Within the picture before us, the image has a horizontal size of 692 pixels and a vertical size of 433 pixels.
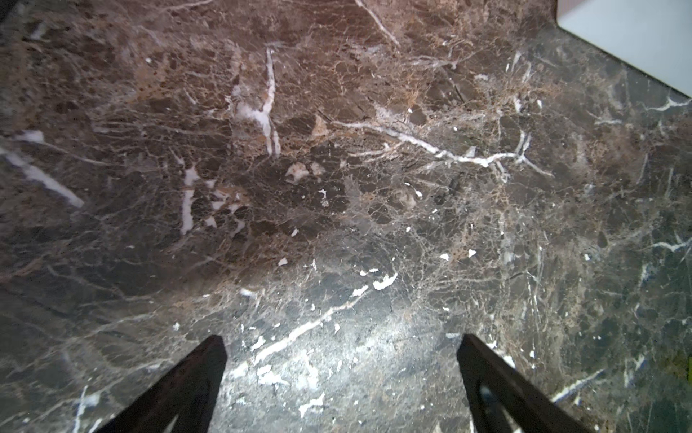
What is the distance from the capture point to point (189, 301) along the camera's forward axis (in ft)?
0.485

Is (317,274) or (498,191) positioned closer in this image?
(317,274)

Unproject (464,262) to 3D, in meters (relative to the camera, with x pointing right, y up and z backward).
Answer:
(0.106, -0.041, -0.206)

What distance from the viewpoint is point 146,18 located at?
14.8 centimetres

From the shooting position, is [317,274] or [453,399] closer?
[317,274]

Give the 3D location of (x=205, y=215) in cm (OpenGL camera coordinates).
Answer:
(-8.5, -0.3, -15.3)

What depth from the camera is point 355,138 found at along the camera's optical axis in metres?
0.183

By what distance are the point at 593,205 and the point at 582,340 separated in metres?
0.129

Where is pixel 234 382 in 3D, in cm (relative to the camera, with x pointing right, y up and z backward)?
(-6.7, -10.1, -15.3)

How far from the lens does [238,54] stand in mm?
162

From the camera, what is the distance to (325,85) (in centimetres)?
17.8

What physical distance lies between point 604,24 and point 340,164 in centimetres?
33.0

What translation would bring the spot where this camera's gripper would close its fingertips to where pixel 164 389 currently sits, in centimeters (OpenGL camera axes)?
(-4.9, 0.4, 2.8)

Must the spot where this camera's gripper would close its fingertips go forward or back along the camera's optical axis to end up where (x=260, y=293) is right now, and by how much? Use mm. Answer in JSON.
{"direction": "forward", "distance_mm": 65}

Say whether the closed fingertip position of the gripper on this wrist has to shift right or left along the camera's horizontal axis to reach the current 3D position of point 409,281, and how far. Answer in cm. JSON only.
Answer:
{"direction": "right", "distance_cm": 5.4}

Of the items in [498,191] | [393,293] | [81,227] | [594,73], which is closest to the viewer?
[81,227]

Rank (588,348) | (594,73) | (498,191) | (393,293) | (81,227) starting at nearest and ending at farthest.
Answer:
1. (81,227)
2. (393,293)
3. (498,191)
4. (588,348)
5. (594,73)

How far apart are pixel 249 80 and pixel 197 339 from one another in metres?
0.159

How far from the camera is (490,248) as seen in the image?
215 mm

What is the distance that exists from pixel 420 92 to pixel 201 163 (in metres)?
0.172

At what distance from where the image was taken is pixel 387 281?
7.30 inches

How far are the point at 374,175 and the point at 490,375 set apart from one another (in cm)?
13.3

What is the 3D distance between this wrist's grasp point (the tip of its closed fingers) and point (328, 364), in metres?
0.090

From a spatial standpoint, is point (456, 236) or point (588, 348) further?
point (588, 348)

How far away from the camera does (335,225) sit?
0.578ft

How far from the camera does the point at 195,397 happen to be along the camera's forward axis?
0.080 m

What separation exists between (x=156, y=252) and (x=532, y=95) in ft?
1.104
